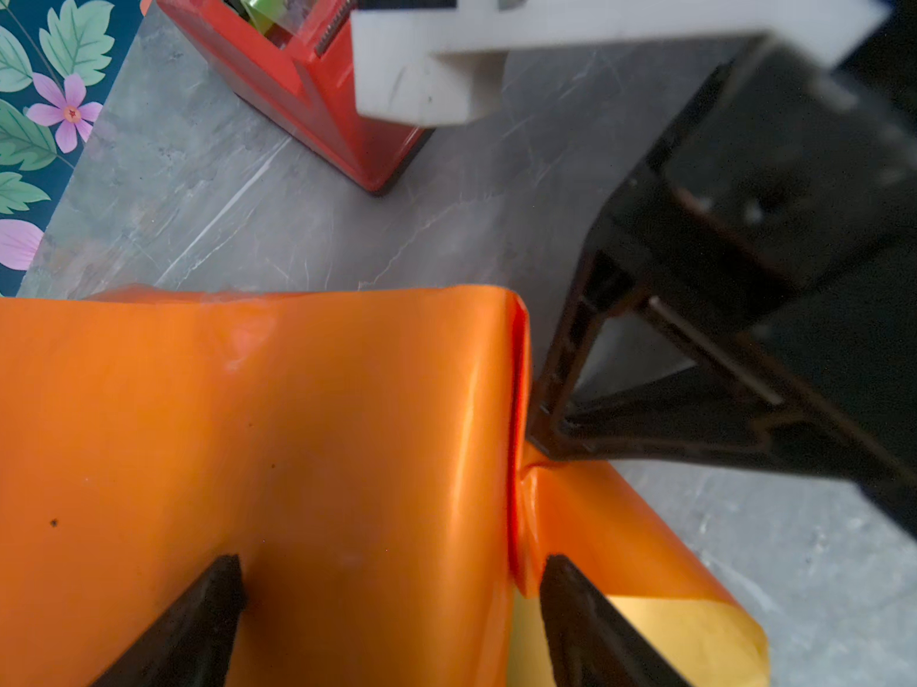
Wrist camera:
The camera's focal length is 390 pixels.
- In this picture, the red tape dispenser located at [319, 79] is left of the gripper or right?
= left
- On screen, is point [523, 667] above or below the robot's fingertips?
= below
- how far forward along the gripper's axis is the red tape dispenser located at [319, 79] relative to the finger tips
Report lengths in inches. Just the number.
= 4.3
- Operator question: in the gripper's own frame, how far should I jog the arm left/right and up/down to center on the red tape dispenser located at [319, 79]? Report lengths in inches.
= 1.2 to the left, 4.2 up
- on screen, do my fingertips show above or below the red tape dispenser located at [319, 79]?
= below
